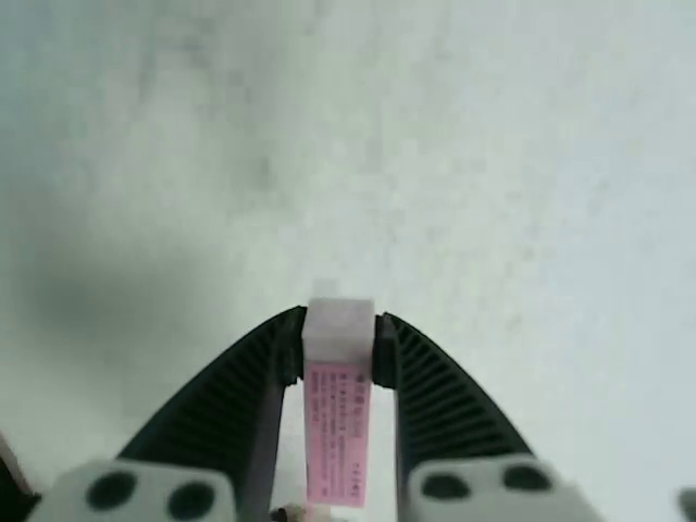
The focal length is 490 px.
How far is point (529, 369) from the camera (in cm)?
23.6
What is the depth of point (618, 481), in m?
0.263
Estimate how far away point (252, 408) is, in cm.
9.7
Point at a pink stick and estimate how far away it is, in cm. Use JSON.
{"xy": [336, 419], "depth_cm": 13.3}
